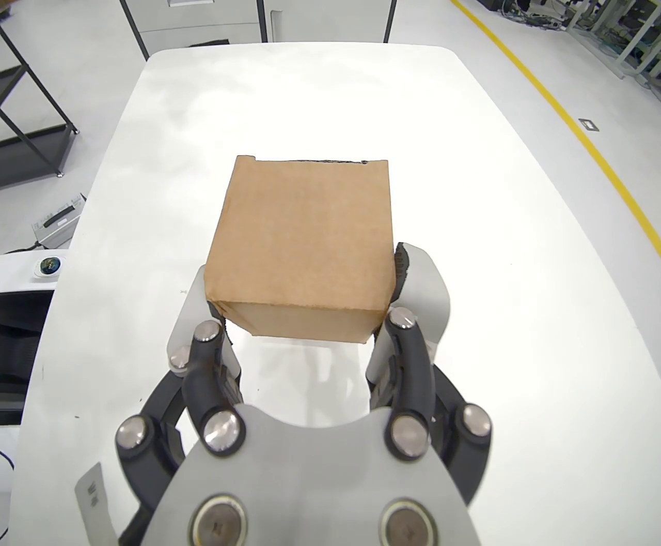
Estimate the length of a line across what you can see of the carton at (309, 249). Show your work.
Real size ≈ 7.8 cm
Opposite edges: (211, 246), (392, 252)
Apparent size = sqrt((392 - 211)^2 + (252 - 246)^2) = 181 px
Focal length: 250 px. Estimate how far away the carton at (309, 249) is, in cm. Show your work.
Distance = focal length * real size / apparent size = 250 * 7.8 / 181 = 10.8 cm
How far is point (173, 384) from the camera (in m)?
0.08
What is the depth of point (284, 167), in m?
0.12
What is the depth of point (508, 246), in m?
0.27
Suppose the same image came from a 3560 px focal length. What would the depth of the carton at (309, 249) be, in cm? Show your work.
Distance = focal length * real size / apparent size = 3560 * 7.8 / 181 = 153.4 cm
